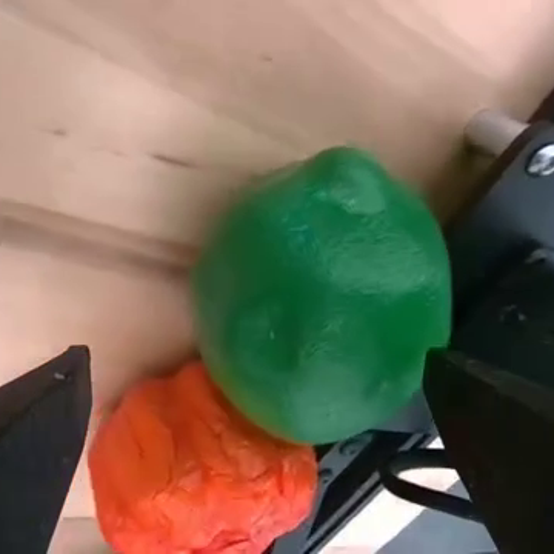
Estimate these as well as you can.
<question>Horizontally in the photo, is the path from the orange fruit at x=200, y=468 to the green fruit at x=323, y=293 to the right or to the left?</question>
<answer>Right</answer>
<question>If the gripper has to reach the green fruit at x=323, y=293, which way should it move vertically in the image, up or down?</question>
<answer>Up</answer>
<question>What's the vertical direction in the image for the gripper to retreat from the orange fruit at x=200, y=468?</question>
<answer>Up</answer>
